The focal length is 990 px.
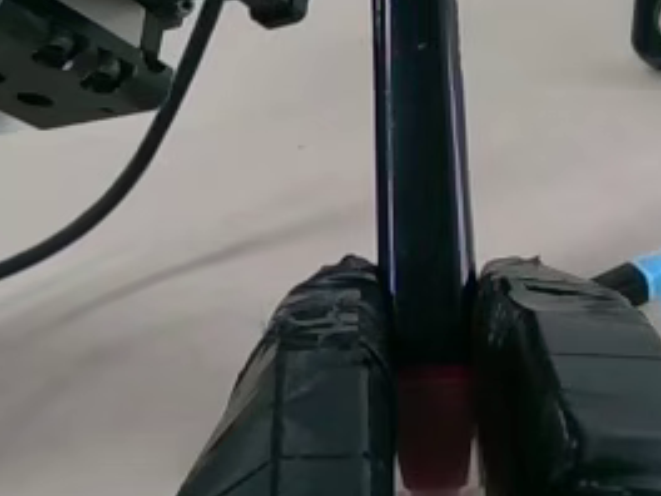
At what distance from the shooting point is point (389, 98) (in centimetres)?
10.0

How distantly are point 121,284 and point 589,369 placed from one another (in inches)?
10.14

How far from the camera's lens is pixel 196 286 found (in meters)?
0.305

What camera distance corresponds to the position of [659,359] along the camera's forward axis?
0.236ft

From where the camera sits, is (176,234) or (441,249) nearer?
(441,249)

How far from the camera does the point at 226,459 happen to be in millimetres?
67

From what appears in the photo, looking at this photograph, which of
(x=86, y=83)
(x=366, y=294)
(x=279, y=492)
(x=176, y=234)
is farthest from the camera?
(x=176, y=234)

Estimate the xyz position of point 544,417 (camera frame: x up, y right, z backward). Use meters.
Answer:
(-0.011, 0.014, -0.068)

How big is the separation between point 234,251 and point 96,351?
53 mm

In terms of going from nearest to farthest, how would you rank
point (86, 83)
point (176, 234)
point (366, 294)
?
1. point (366, 294)
2. point (86, 83)
3. point (176, 234)

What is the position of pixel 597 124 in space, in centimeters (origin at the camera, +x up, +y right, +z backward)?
(4.2, 8.9, -33.1)

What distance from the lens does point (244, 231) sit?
0.322 m

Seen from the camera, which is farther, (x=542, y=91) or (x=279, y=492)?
(x=542, y=91)

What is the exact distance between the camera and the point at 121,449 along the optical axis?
25.8 cm

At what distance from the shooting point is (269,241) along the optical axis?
31.4 cm

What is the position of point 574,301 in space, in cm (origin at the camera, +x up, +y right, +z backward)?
(-0.4, 2.0, -8.3)

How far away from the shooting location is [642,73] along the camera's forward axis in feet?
1.147

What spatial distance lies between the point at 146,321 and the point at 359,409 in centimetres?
23.5

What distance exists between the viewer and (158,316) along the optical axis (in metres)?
0.297

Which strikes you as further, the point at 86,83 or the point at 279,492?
the point at 86,83

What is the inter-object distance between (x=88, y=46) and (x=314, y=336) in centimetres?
8.4

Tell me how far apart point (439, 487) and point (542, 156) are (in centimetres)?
24.2

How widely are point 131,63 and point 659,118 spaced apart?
22.0 centimetres
